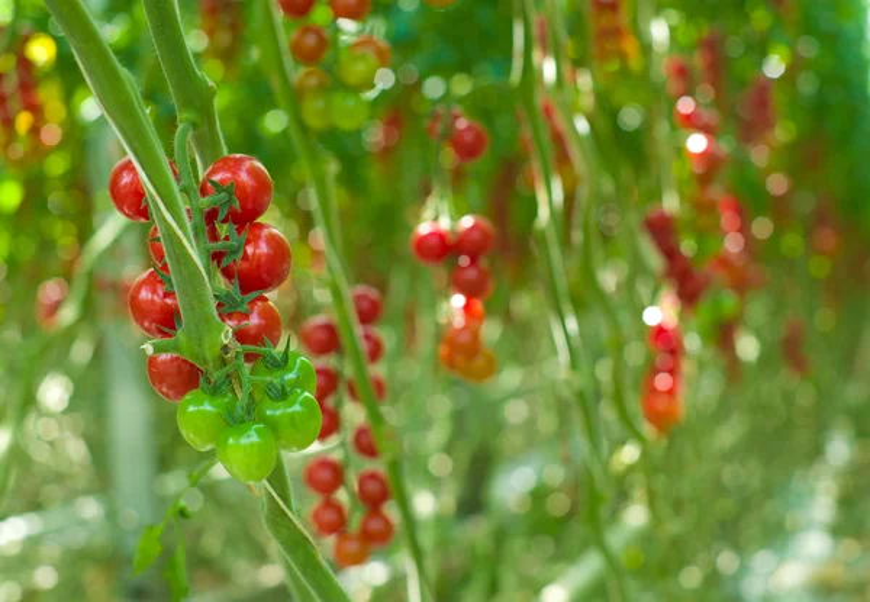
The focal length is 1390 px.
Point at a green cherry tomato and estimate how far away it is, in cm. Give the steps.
Pixel: (292, 419)
Edge pixels: (257, 405), (319, 431)
Size in pixels = √((319 − 257)² + (431 − 405)²) = 67 px
Actual size ≈ 2.7 cm
Depth = focal length × actual size ÷ size in pixels = 1390 × 2.7 ÷ 67 = 56.0 cm
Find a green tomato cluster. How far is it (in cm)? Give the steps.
Pixel: (257, 425)
Edge pixels: (192, 446), (313, 396)
Size in pixels = √((313 − 192)² + (446 − 396)²) = 131 px
Actual size ≈ 5.2 cm
Depth = focal length × actual size ÷ size in pixels = 1390 × 5.2 ÷ 131 = 55.2 cm
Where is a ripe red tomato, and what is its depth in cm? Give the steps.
Pixel: (261, 260)
Edge pixels: (241, 290), (280, 232)
Size in pixels = √((280 − 241)² + (290 − 232)²) = 70 px
Actual size ≈ 3.0 cm
Depth = focal length × actual size ÷ size in pixels = 1390 × 3.0 ÷ 70 = 59.6 cm
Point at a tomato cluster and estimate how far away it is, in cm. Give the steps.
Pixel: (663, 377)
Edge pixels: (661, 433), (669, 318)
Size in pixels = √((669 − 661)² + (433 − 318)²) = 115 px
Actual size ≈ 10.4 cm
Depth = focal length × actual size ÷ size in pixels = 1390 × 10.4 ÷ 115 = 125.7 cm
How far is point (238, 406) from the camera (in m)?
0.553
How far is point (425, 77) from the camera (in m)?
1.548
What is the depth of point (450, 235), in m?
0.975
